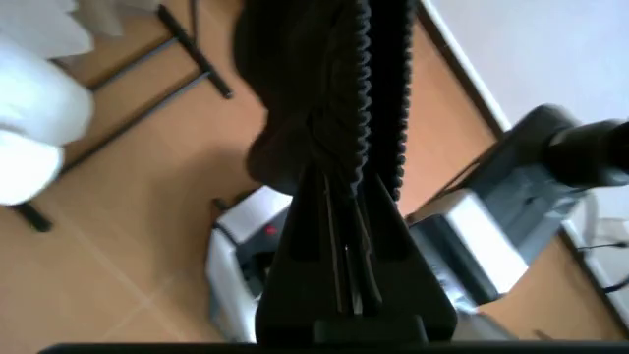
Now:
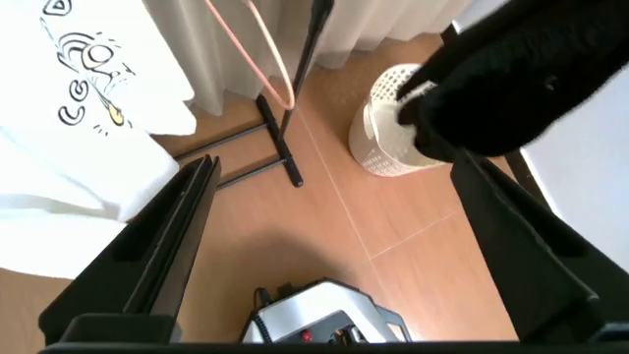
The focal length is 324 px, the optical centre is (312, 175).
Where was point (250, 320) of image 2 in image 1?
[211, 229]
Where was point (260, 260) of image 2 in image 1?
[210, 178]
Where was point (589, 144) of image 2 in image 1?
out of view
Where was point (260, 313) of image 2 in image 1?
[220, 220]
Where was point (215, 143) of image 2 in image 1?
[125, 68]
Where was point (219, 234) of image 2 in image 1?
[160, 163]
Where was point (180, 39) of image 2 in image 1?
out of view
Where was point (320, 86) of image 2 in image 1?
out of view
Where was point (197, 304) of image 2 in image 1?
[158, 235]
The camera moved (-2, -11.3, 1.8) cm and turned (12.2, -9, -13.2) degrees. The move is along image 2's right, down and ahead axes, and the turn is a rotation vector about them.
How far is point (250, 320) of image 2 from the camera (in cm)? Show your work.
Same point in image 1: (211, 229)
Lens distortion: small
Without the rotation = (211, 229) rotated by (-12.2, 9, 13.2) degrees = (243, 280)
Parallax in y = 280 - 320 = -40 px
Pixels from centre = 280 - 175 = 105 px
Depth = (focal length * move down - pixels from centre * move ahead) / parallax = (324 * (-11.3) - 105 * 1.8) / (-40) = (-3661.2 - 189) / (-40) = -3850.2 / (-40) = 96.3 cm
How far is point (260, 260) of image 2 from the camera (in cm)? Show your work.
Same point in image 1: (210, 178)
Lens distortion: small
Without the rotation = (210, 178) rotated by (-12.2, 9, 13.2) degrees = (256, 229)
Parallax in y = 229 - 260 = -31 px
Pixels from centre = 229 - 175 = 54 px
Depth = (focal length * move down - pixels from centre * move ahead) / parallax = (324 * (-11.3) - 54 * 1.8) / (-31) = (-3661.2 - 97.2) / (-31) = -3758.4 / (-31) = 121.2 cm
